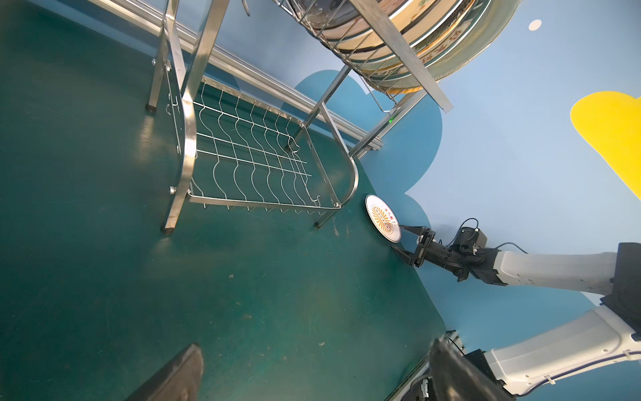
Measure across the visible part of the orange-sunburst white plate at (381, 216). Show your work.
Physical size ~ 17.1 cm
Opposite edges: (367, 195), (398, 241)
Size in the image = sqrt((398 - 367)**2 + (241 - 195)**2) = 55 px
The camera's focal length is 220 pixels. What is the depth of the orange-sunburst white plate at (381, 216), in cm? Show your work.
Distance = focal length * physical size / size in the image = 220 * 17.1 / 55 = 68.4 cm
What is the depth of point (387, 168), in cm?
88.1
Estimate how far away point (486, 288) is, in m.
0.67
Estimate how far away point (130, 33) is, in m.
0.39
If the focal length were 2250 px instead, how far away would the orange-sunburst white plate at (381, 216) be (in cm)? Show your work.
Distance = focal length * physical size / size in the image = 2250 * 17.1 / 55 = 699.5 cm
